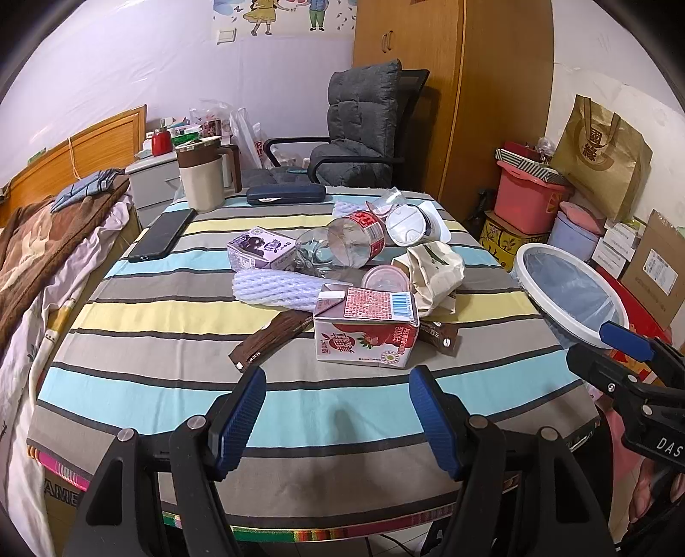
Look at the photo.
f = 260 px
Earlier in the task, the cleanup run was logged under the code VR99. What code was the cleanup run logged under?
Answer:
The cleanup run was logged under VR99.
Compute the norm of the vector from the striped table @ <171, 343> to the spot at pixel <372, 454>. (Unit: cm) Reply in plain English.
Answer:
The striped table @ <171, 343> and the spot at pixel <372, 454> sit about 19.2 centimeters from each other.
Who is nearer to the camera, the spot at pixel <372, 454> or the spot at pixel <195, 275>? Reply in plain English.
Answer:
Of the spot at pixel <372, 454> and the spot at pixel <195, 275>, nearest the camera position is the spot at pixel <372, 454>.
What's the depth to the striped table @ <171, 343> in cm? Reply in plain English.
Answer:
The estimated depth of the striped table @ <171, 343> from the camera is 20.3 centimeters.
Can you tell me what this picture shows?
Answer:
It shows a striped cloth-covered table in a bedroom with a pile of empty packaging on it, seen past black gripper fingers with blue pads.
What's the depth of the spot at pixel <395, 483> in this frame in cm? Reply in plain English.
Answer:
The camera depth at the spot at pixel <395, 483> is 13.3 centimeters.
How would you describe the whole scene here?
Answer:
A table with a grey, blue and yellow striped covering holds a cluster of small boxes, wrappers and clear containers, along with a phone and a cream jug with a brown lid. A bed is on the left, a dark padded office chair and a wooden wardrobe are behind, and a lined white bin sits on the right near boxes and a paper bag. Black gripper fingers with blue pads reach in at the bottom, and another gripper and part of a hand show at the right edge.
